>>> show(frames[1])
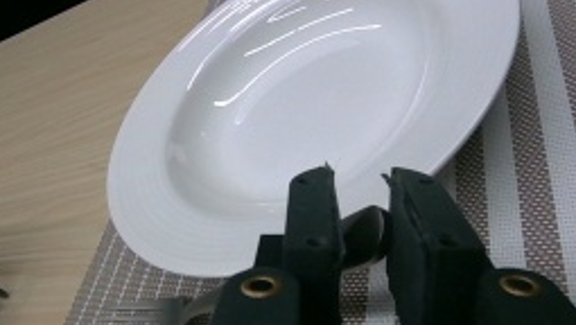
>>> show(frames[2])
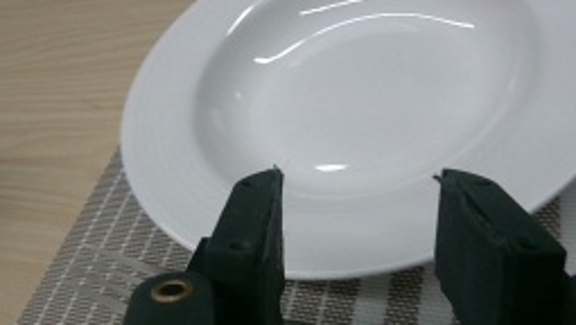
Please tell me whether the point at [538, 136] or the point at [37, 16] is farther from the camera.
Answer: The point at [37, 16]
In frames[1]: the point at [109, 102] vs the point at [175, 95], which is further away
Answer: The point at [109, 102]
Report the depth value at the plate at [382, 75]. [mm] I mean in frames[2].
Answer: 233 mm
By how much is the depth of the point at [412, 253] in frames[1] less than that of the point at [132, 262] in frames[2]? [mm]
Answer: 140 mm
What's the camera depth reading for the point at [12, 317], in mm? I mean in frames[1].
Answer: 294 mm
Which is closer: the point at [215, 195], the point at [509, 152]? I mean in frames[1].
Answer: The point at [509, 152]
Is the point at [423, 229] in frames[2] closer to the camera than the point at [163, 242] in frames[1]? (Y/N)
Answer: Y
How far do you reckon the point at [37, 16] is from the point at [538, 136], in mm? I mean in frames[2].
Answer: 412 mm
